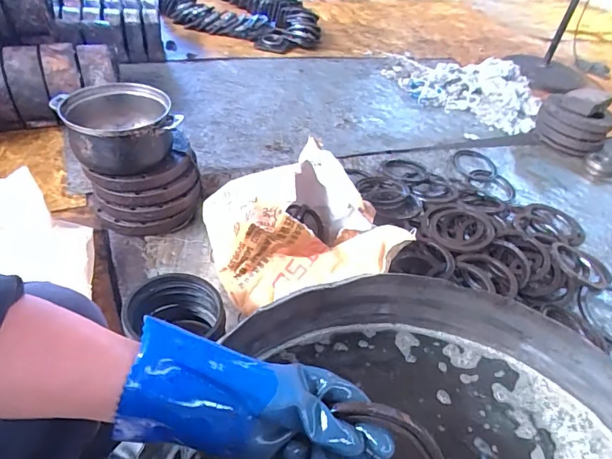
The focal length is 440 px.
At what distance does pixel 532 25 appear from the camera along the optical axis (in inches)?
94.17

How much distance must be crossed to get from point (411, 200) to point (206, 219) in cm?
49.4

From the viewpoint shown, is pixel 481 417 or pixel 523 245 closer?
pixel 481 417

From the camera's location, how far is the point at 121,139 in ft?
2.783

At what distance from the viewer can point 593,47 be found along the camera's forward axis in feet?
6.973

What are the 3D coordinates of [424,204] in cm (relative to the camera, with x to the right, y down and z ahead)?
(28.8, -6.1, 107.1)

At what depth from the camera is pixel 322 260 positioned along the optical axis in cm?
81.4

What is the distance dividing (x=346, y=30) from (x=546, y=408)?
5.676 ft

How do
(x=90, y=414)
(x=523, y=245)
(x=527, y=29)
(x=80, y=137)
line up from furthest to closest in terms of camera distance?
1. (x=527, y=29)
2. (x=523, y=245)
3. (x=80, y=137)
4. (x=90, y=414)

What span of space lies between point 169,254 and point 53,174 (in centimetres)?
45.9

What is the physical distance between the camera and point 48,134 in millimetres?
1260

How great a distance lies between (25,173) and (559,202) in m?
1.332

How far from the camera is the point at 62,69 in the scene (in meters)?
1.207

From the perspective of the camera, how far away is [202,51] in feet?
5.691

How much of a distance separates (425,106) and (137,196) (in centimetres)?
98.8

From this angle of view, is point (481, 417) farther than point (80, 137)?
No

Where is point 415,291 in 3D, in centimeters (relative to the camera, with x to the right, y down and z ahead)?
(13.0, 7.4, 52.3)

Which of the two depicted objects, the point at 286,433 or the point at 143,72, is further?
the point at 143,72

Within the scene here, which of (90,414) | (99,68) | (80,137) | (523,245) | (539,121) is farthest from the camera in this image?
(539,121)

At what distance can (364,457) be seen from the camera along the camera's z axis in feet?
1.124

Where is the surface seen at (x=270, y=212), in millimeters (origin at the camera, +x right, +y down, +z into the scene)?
(-64, -31, 792)

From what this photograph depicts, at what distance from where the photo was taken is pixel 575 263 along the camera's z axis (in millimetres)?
1011

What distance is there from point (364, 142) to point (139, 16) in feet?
3.320
